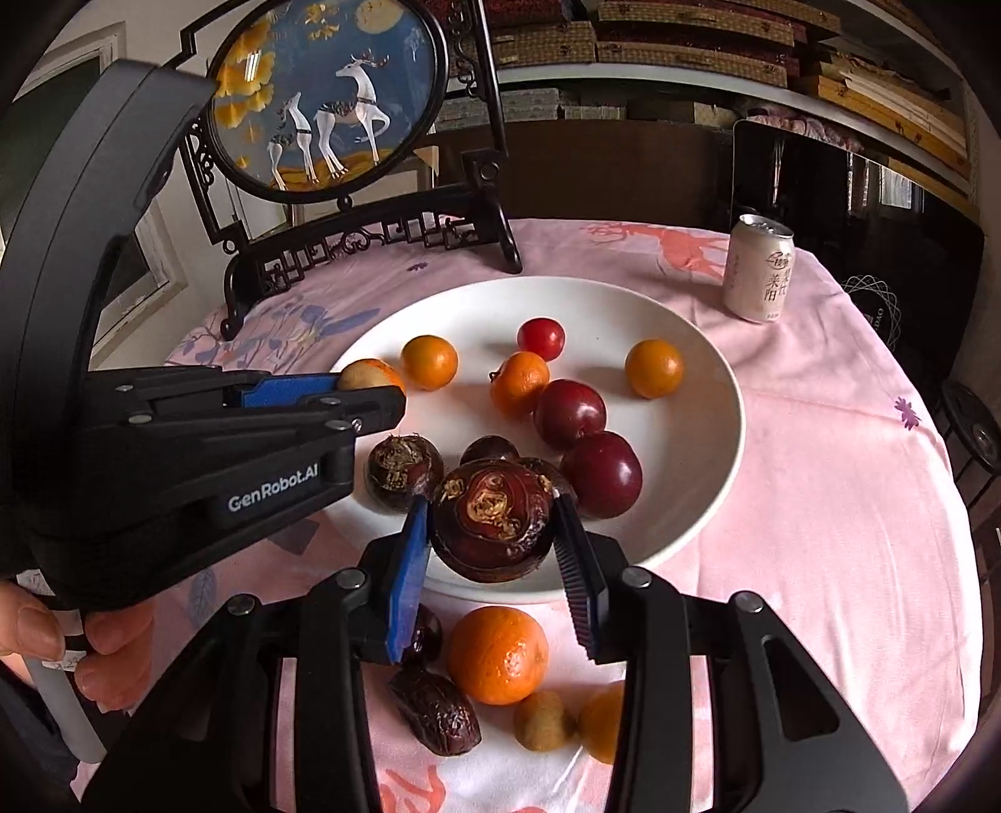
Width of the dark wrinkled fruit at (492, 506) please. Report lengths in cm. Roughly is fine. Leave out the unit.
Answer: 3
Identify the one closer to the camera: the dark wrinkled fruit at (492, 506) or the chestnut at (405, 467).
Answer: dark wrinkled fruit
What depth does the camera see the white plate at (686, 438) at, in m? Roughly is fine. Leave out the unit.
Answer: 0.20
